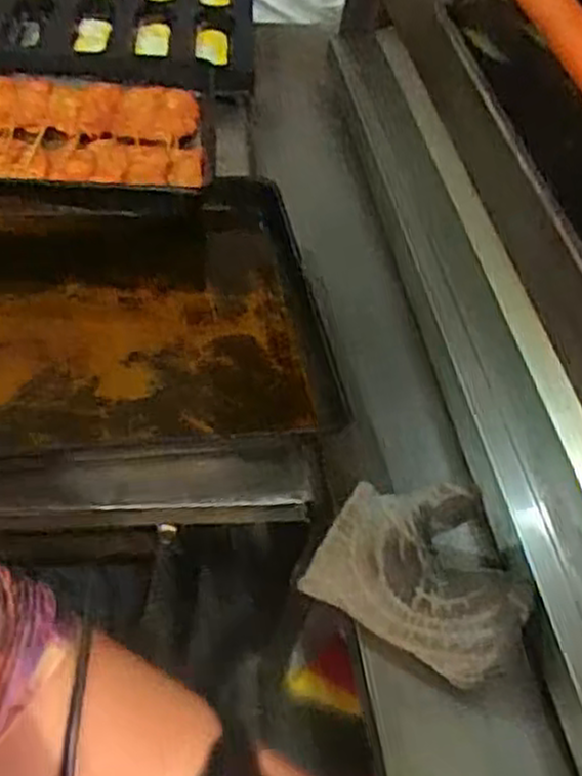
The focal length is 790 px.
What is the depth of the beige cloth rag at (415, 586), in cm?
69.4
